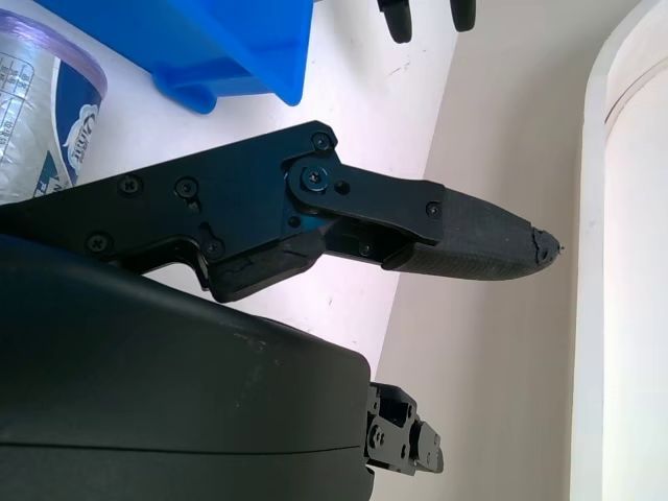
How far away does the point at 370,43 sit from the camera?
0.460 m

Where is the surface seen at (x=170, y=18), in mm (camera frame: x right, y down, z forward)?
(-72, -98, 171)

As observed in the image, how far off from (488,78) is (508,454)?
2.035 ft

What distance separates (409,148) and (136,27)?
1.478 feet

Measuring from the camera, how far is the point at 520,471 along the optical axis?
0.511 m

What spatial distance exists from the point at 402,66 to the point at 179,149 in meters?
0.401

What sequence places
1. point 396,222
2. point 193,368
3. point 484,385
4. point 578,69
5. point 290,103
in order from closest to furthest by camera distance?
point 193,368, point 396,222, point 290,103, point 484,385, point 578,69

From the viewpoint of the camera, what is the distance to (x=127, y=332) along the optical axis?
0.184 ft

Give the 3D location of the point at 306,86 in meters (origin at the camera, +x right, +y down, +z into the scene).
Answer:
(-0.032, -0.144, 0.356)

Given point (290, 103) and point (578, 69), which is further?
point (578, 69)

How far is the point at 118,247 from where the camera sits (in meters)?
0.071

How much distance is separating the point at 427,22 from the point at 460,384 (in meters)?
0.538

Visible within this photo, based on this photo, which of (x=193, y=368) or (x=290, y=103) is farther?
(x=290, y=103)

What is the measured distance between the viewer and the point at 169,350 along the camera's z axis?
60 millimetres

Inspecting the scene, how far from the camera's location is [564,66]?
722 millimetres

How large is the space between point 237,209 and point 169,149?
18.1 cm

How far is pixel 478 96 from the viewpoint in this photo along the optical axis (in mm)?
736

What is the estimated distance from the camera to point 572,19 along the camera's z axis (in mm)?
749

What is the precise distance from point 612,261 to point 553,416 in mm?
255

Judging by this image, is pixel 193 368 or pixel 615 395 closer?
pixel 193 368

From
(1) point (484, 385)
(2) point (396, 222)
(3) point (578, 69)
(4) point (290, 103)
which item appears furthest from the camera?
(3) point (578, 69)

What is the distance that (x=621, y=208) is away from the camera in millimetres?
638

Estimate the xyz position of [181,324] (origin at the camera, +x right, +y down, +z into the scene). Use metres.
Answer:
(-0.024, 0.011, 0.062)
